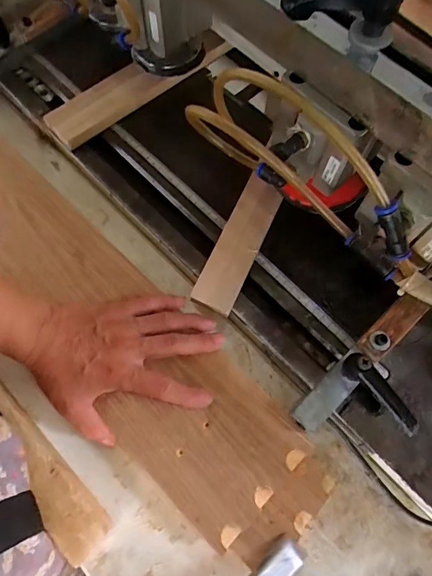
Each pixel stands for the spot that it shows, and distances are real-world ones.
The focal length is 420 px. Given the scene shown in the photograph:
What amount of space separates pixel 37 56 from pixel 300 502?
1.822 ft

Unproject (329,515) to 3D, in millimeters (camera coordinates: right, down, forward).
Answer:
(100, 201, 371)

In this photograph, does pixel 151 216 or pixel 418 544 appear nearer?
pixel 418 544

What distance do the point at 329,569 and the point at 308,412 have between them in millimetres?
135

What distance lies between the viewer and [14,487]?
1.016 ft

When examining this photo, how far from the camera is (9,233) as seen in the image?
16.97 inches

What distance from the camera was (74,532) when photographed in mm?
341

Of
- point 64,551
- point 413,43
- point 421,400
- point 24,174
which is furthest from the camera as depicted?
point 24,174

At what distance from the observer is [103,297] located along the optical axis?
40.2cm

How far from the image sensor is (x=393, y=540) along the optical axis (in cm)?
36.5

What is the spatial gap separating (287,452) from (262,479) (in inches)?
1.21

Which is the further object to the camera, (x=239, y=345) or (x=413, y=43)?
(x=239, y=345)

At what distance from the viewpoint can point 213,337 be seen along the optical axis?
0.381m

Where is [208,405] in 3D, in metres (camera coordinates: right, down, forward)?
(-0.007, 0.104, 0.371)

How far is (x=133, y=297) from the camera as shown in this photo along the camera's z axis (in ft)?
1.296

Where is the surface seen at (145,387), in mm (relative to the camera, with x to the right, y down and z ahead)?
(-60, 85, 356)

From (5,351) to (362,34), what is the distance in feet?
1.170

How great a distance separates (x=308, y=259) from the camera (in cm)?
41.9

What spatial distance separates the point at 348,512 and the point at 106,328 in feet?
0.881

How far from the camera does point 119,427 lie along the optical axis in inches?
14.25

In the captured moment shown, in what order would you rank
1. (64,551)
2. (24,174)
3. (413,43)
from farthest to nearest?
(24,174), (64,551), (413,43)

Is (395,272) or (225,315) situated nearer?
(395,272)

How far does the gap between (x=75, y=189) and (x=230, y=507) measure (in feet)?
1.207
